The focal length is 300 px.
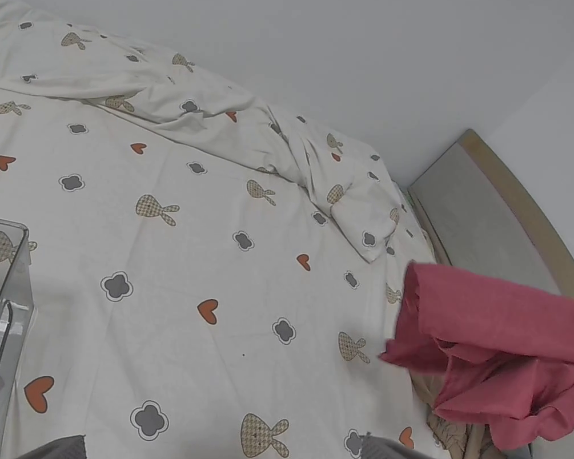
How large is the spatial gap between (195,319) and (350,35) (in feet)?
3.453

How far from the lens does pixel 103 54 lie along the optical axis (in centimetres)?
67.2

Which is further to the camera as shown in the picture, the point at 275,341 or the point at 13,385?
the point at 275,341

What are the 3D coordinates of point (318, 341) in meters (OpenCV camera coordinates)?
(0.063, 0.201, 0.524)

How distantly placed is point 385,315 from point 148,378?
56.3 centimetres

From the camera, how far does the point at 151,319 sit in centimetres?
36.9

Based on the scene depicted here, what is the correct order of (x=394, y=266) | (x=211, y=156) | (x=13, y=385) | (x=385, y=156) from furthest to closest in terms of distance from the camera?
1. (x=385, y=156)
2. (x=394, y=266)
3. (x=211, y=156)
4. (x=13, y=385)

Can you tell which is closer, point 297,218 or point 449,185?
point 297,218

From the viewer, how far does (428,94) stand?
116.0 centimetres

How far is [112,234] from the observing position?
1.390 feet

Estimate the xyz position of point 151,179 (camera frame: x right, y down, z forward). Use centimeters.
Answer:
(-26.4, -10.8, 55.8)

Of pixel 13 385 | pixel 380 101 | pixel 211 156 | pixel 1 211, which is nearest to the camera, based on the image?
pixel 13 385

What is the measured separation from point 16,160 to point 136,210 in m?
0.255

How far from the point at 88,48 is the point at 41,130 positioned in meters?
0.348

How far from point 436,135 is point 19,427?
5.219 ft

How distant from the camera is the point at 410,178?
146.1cm

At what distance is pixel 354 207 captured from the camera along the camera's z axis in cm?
82.9

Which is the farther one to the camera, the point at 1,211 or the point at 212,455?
the point at 1,211

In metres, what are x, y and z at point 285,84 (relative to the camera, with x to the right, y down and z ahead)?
(0.011, -0.524, 1.060)

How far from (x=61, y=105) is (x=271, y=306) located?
66.6cm

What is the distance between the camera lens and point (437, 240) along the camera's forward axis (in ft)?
4.061

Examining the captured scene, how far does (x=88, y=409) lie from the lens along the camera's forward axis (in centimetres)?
24.5

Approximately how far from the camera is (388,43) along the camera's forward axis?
1.008 m
